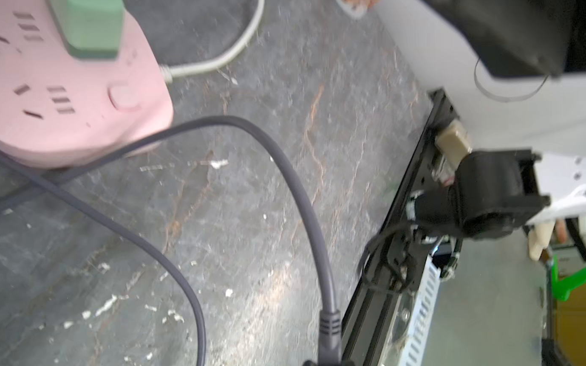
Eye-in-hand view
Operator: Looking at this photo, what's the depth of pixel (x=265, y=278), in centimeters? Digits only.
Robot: 25.3
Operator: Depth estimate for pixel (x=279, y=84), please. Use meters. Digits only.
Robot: 0.329
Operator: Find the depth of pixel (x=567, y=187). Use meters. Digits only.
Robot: 0.252
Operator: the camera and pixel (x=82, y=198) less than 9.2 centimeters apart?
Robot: no
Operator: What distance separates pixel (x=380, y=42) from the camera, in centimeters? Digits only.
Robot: 47.8
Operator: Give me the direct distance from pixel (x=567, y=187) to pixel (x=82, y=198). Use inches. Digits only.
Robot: 16.2
